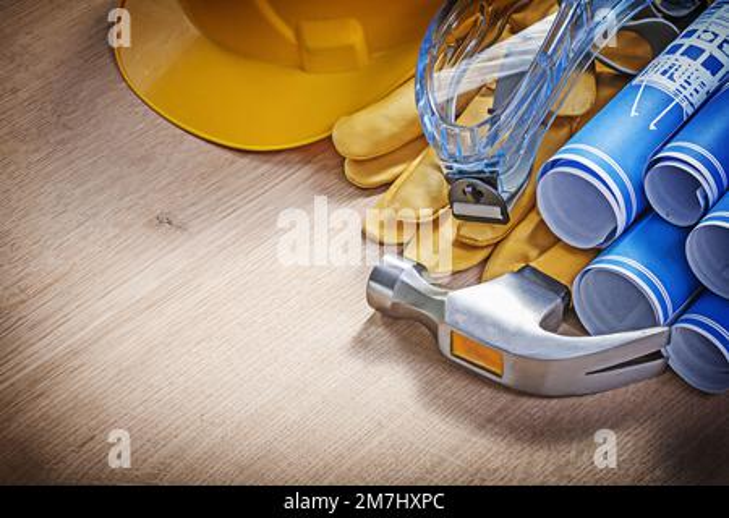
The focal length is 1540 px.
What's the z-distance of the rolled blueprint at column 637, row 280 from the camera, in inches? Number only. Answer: 26.4
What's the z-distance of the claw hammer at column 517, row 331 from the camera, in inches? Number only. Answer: 26.3
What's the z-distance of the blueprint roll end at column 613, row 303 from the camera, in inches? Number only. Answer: 27.4
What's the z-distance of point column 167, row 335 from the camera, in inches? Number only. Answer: 28.3
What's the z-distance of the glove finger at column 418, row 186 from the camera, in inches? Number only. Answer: 29.3
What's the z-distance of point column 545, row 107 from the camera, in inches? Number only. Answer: 28.0
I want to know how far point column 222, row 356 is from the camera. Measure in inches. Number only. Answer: 28.0
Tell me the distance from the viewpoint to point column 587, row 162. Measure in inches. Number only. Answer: 26.7
